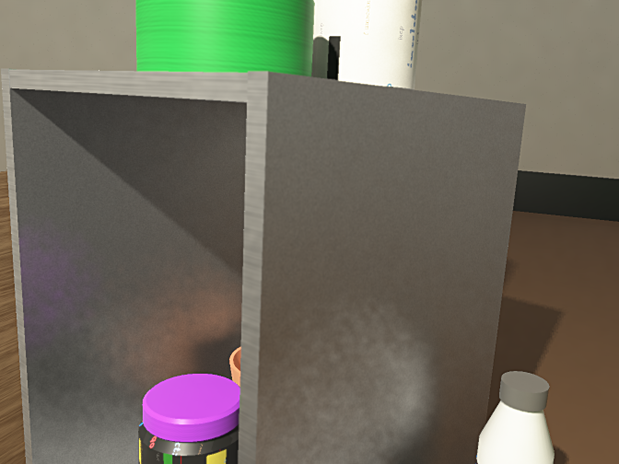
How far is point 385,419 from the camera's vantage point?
32.8cm

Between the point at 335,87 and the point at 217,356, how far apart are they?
13.98 inches

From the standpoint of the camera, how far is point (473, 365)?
414mm

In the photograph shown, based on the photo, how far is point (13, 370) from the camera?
55.60 inches

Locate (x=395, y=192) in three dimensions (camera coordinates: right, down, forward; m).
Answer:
(0.045, -0.020, 0.292)

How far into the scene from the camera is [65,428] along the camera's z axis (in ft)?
1.415

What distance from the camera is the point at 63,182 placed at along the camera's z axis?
39.6 centimetres

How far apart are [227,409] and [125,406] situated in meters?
0.166

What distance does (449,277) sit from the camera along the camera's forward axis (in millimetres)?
357

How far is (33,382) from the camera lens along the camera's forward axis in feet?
1.333

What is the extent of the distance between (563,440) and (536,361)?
0.642ft

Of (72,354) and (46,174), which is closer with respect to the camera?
(46,174)

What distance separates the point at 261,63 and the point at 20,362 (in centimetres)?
27.4

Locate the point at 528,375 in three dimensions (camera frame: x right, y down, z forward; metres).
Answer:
(0.147, 0.096, 0.371)

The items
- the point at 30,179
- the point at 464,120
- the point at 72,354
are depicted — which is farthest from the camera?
the point at 72,354

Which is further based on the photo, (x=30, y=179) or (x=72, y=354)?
(x=72, y=354)

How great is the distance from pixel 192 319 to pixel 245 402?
0.876 feet

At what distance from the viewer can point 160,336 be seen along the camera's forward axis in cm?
48.0

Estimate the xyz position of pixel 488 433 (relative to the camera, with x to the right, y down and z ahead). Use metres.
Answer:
(0.118, 0.133, 0.367)

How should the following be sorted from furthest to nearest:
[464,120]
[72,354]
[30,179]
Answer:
[72,354]
[30,179]
[464,120]

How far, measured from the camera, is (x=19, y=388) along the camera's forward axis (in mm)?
1438

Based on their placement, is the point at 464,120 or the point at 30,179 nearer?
the point at 464,120
